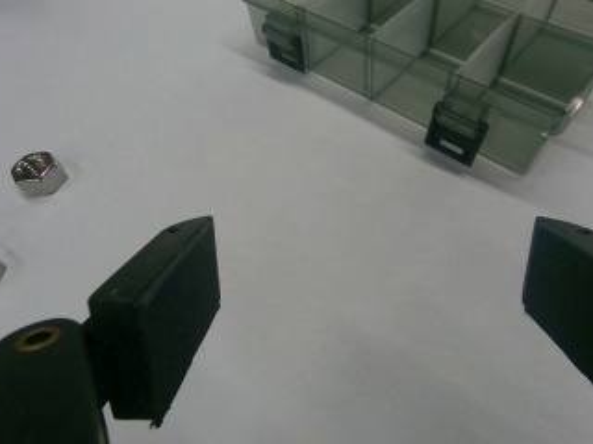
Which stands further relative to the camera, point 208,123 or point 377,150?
point 208,123

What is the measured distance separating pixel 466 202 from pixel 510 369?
0.078m

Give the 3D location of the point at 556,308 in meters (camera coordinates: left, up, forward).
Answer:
(-0.057, -0.019, 0.083)

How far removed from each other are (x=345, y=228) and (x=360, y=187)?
0.025 metres

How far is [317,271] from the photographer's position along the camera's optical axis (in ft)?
0.588

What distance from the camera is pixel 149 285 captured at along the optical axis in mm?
70

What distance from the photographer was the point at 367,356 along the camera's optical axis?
0.515 ft

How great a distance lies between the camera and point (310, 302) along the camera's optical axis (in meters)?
0.172

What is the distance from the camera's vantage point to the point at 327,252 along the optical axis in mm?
184

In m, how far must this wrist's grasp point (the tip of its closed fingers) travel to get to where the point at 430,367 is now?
0.072

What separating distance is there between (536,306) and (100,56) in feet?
1.008

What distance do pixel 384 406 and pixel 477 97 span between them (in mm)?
135

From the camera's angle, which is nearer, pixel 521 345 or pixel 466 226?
pixel 521 345

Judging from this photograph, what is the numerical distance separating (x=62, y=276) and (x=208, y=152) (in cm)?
9.3

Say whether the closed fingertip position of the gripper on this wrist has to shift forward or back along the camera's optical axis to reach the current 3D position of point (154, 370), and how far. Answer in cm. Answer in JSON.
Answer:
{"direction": "back", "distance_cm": 4.0}

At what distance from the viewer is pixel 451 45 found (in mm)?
244

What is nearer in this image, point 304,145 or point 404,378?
point 404,378

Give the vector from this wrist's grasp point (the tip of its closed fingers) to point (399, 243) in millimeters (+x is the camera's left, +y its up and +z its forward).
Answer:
(-28, -3, 71)

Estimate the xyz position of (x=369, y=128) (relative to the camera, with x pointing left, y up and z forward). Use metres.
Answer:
(-0.041, 0.052, 0.222)

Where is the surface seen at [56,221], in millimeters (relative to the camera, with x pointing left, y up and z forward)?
(120, 1, 214)

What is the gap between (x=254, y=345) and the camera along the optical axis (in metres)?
0.165

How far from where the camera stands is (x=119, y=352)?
68 mm

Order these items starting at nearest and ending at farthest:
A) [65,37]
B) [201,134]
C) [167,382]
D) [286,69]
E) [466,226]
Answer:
[167,382] < [466,226] < [201,134] < [286,69] < [65,37]

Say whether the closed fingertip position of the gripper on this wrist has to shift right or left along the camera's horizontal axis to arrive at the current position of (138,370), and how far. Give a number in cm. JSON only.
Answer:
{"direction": "left", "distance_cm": 4.5}

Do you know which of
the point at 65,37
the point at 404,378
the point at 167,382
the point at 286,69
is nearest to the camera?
the point at 167,382

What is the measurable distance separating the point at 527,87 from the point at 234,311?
0.206 metres

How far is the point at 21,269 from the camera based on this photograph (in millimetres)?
200
